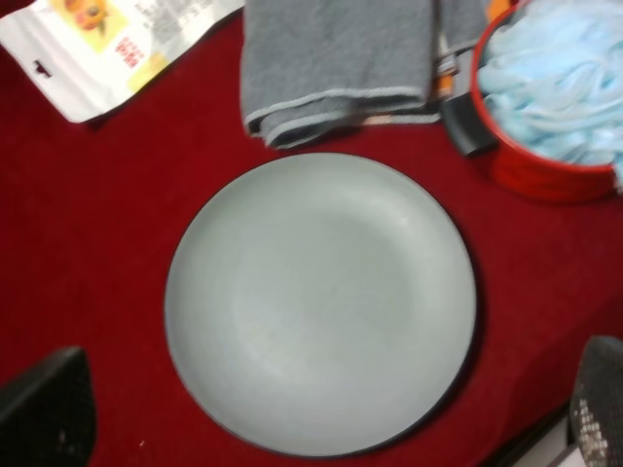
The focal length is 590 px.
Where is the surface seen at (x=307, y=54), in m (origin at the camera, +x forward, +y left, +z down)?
(0.469, 0.007, -0.144)

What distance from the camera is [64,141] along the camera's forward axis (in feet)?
1.659

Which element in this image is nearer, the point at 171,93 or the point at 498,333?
the point at 498,333

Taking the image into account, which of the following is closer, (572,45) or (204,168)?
(572,45)

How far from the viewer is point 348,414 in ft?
1.316

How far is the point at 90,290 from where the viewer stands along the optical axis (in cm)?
45.9

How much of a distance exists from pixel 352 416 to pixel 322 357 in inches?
1.78

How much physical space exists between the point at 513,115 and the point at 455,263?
10.8 centimetres

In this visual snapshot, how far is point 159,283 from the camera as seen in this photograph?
45.5 cm

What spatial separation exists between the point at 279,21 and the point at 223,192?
0.150 m

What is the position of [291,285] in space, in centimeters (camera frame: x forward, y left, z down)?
(43.8, 1.9, 3.6)

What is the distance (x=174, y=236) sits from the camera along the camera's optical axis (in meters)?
0.467

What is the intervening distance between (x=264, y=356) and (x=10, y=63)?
0.360m

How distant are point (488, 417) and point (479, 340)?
52 mm

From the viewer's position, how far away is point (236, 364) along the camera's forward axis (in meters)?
0.419

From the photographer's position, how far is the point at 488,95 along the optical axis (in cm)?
41.0

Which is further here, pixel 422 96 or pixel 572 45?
pixel 422 96

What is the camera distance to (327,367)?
41.5 centimetres

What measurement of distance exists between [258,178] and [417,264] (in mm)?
137

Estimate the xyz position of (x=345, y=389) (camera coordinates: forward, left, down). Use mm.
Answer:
(409, -20, 105)

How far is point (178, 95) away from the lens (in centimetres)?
51.0
